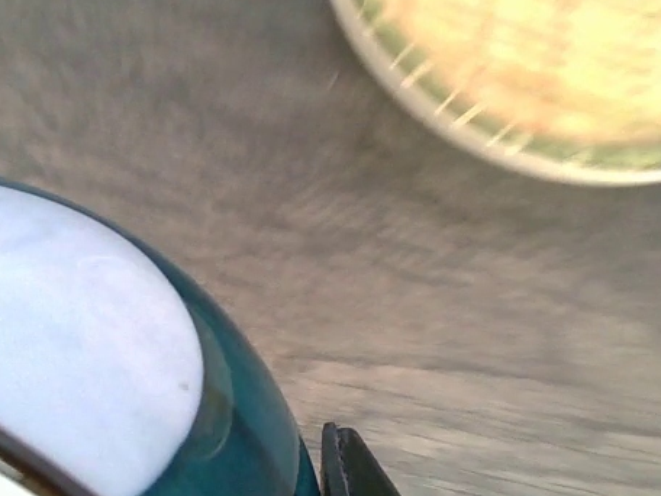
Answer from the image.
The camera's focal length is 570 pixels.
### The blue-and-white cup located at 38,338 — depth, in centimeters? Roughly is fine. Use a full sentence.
The blue-and-white cup located at 38,338 appears at a camera distance of 6 cm.

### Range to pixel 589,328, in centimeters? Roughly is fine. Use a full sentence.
The estimated depth of pixel 589,328 from the camera is 22 cm.

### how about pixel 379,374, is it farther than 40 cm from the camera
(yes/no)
no

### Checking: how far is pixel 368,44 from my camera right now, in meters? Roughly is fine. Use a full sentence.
Along the camera's viewing axis, pixel 368,44 is 0.19 m out.

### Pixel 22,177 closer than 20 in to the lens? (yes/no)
yes

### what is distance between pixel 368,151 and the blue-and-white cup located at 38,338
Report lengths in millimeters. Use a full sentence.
Taking depth into account, pixel 368,151 and the blue-and-white cup located at 38,338 are 183 mm apart.

